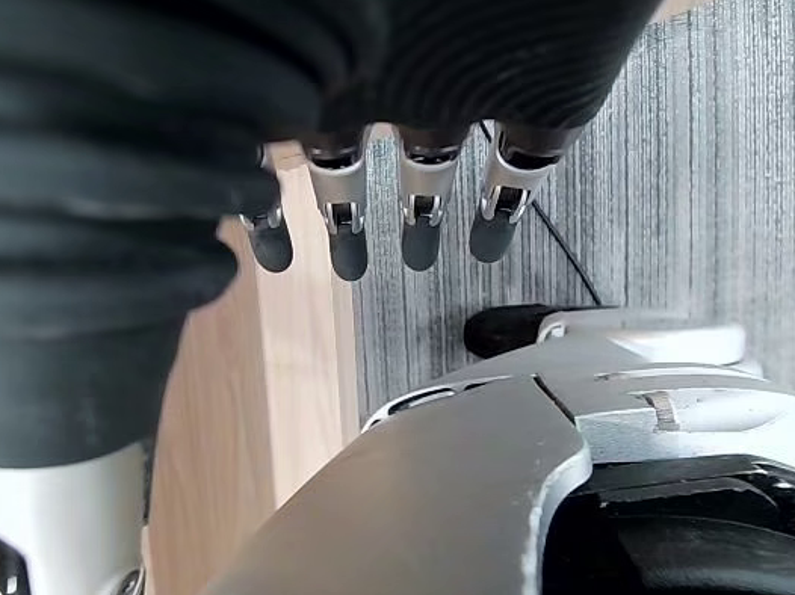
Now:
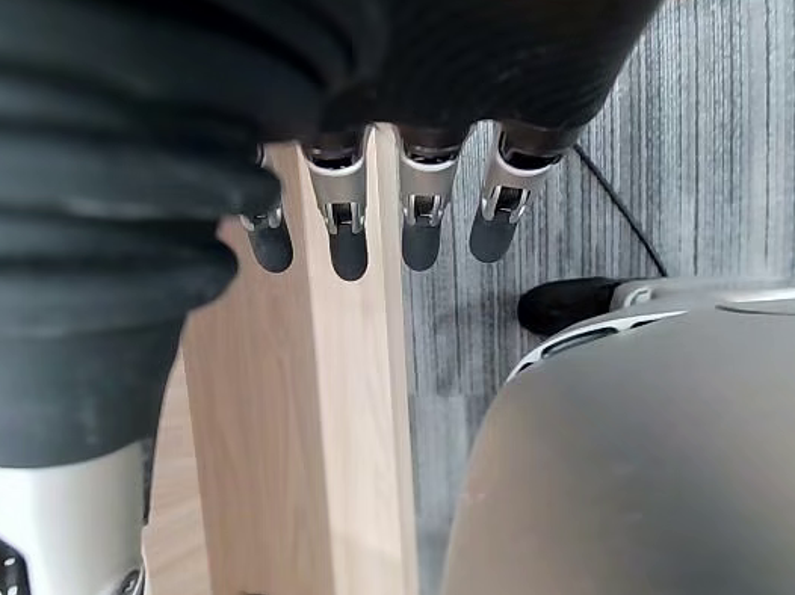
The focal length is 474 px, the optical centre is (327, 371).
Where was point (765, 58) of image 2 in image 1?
[688, 99]
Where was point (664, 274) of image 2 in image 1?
[598, 302]
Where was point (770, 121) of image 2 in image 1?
[693, 159]
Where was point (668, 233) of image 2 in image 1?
[601, 263]
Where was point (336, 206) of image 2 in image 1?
on the gripper
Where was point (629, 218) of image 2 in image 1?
[565, 248]
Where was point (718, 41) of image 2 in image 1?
[645, 83]
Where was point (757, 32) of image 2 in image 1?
[681, 75]
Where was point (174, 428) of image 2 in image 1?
hidden
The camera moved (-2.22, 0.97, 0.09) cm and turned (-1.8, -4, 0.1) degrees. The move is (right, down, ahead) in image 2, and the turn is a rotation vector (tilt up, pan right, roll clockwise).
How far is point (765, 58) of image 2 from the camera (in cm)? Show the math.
Same point in image 1: (688, 99)
Lens distortion: too large to triangulate
Depth by eye: about 48.1 cm
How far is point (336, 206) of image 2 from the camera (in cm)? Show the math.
Same point in image 1: it moves with the camera, so can't triangulate
Depth by eye: about 14.3 cm
